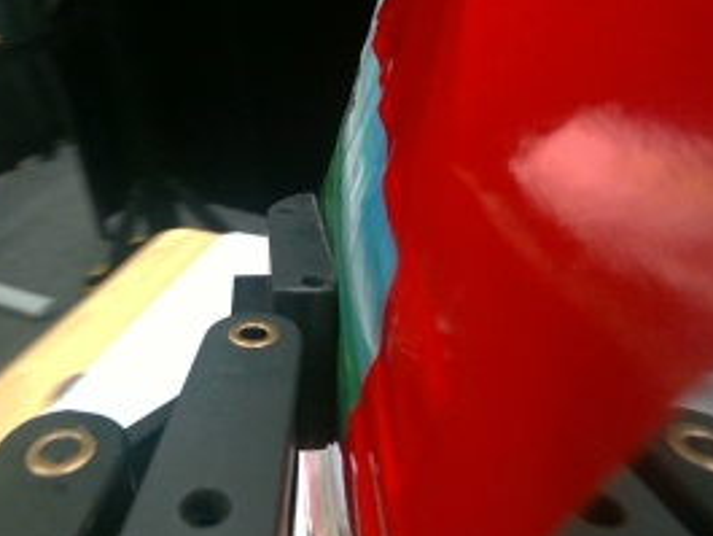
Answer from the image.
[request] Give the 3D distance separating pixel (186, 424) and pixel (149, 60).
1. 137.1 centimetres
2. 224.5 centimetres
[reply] 1
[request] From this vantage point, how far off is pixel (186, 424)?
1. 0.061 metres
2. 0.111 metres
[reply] 1
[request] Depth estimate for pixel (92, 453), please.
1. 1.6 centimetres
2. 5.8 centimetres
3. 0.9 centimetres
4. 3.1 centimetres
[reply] 2
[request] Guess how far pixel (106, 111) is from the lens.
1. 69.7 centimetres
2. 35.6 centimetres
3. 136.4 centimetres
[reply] 3
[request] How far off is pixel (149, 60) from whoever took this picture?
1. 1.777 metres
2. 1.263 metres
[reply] 2
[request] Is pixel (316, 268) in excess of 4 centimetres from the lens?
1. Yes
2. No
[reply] 1
